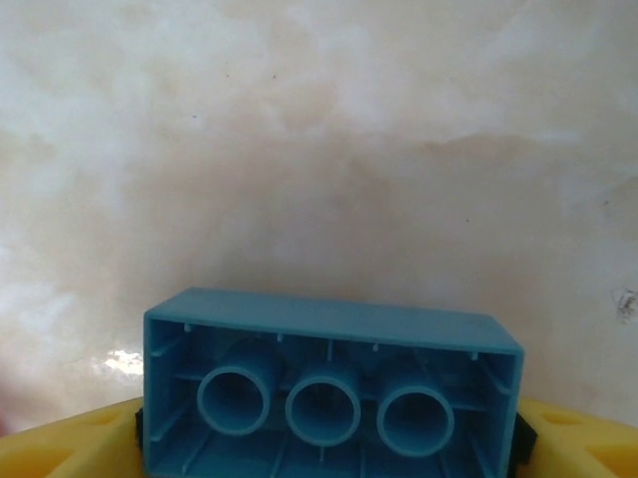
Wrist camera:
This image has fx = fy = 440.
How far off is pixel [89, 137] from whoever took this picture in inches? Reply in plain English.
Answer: The depth at pixel [89, 137] is 3.9 in.
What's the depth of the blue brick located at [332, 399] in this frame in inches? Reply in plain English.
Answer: The depth of the blue brick located at [332, 399] is 3.4 in.
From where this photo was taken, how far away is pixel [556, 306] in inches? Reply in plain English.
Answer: Pixel [556, 306] appears at a camera distance of 3.6 in.
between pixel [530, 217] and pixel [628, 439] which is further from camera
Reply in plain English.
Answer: Depth comparison of pixel [530, 217] and pixel [628, 439]: the farther is pixel [530, 217].
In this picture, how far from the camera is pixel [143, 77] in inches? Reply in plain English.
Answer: Looking through the camera, pixel [143, 77] is about 3.8 in away.
